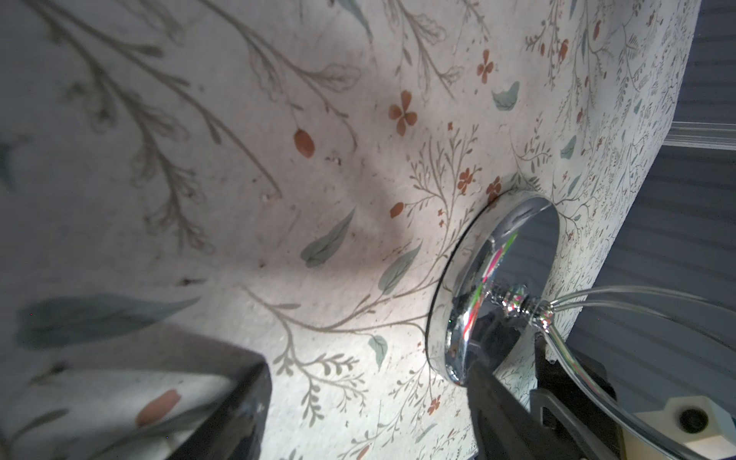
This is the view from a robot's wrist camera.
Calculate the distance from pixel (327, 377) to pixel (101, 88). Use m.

About 0.117 m

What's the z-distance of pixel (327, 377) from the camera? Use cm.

About 11.9 cm

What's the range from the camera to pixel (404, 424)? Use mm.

About 190 mm

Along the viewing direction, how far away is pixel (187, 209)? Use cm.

About 6.5 cm

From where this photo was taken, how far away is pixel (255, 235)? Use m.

About 0.078 m

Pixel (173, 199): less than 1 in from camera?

Nope

